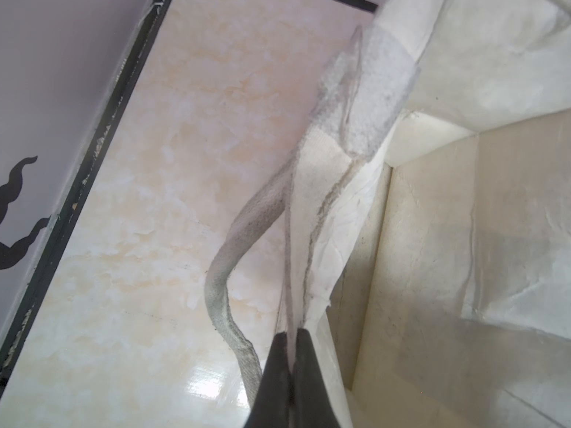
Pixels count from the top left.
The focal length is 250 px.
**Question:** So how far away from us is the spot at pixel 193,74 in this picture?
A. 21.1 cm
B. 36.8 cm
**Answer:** B.

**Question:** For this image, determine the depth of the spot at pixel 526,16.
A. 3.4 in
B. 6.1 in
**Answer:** A.

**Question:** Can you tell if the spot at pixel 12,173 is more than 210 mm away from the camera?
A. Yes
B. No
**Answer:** A.

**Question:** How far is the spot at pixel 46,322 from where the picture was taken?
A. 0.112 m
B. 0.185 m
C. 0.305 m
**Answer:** C.

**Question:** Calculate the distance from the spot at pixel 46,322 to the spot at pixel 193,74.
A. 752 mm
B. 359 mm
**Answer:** B.

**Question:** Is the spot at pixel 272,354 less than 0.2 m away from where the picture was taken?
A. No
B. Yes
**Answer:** B.

